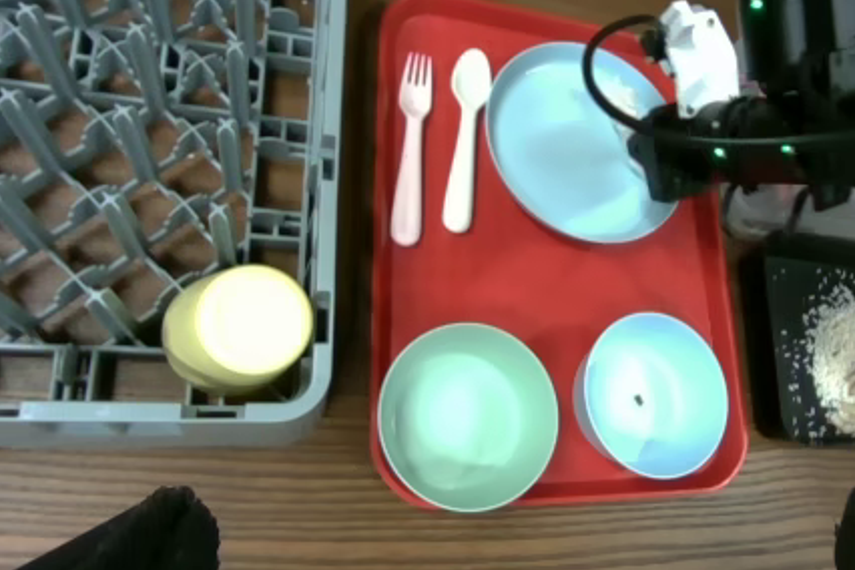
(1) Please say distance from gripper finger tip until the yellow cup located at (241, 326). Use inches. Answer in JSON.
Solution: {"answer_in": 10.8}
